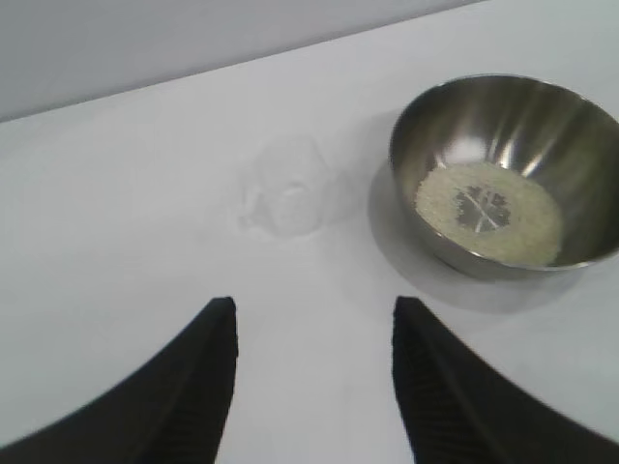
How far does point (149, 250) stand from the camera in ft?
1.528

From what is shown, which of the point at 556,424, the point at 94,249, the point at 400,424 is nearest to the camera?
the point at 556,424

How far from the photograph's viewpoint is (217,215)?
19.22 inches

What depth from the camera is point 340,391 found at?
1.307 ft

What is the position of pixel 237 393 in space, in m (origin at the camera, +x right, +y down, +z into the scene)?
(-0.062, 0.138, 0.396)

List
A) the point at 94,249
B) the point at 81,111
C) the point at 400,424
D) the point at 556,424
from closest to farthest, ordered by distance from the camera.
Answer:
the point at 556,424
the point at 400,424
the point at 94,249
the point at 81,111

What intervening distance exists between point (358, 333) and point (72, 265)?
0.265 m

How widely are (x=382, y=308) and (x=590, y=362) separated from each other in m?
0.173

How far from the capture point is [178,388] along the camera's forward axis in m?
0.080

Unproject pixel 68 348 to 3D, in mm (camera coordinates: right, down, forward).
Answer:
(-204, 107, 415)

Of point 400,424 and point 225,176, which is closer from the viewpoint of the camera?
point 400,424

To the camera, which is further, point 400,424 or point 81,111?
point 81,111

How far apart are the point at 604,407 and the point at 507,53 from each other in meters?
0.420

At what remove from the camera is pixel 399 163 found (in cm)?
45.5

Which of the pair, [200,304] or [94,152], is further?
[94,152]

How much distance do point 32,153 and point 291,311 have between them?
327mm

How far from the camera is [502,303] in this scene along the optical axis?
0.441 m

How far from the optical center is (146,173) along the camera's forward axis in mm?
515

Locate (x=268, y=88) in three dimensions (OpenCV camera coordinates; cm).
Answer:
(-5.6, -15.3, 58.5)

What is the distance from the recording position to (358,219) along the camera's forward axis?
0.487m

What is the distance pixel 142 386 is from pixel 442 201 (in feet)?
1.450

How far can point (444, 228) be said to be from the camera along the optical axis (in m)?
0.476

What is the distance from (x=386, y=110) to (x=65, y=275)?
37.0 centimetres
